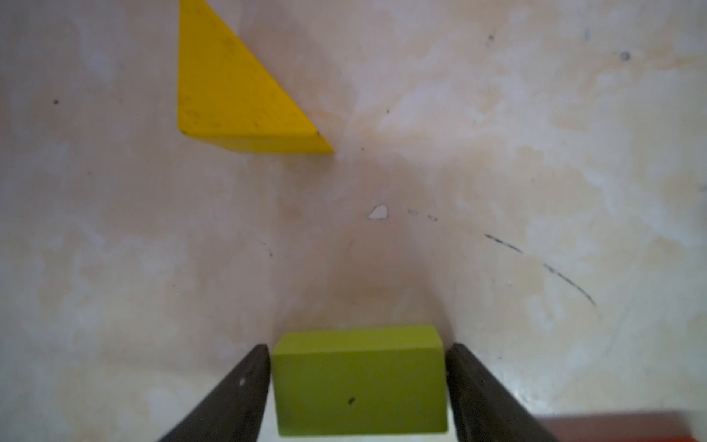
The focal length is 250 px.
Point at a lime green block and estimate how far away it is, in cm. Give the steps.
Position in the image: (354, 381)
Endpoints: (274, 386), (445, 378)
Apparent size = sqrt((445 - 274)^2 + (386 - 378)^2) = 171 px
True size: about 6.0 cm
Depth = focal length * true size / apparent size = 250 * 6.0 / 171 = 8.8 cm
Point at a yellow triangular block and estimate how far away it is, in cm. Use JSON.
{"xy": [236, 109], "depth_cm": 7.0}
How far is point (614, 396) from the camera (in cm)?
9.3
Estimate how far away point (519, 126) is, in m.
0.091
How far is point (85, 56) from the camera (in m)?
0.103
